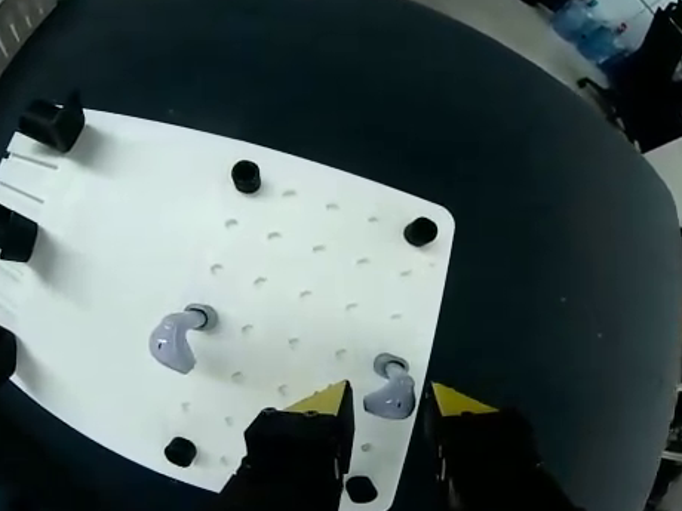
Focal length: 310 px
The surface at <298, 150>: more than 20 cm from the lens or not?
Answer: No
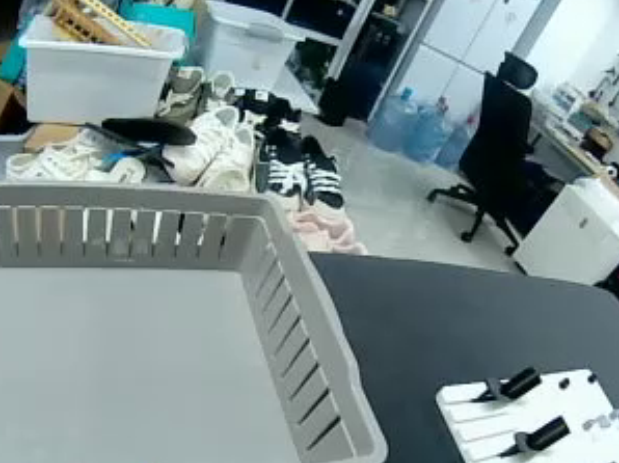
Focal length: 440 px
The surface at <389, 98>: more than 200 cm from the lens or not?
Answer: Yes
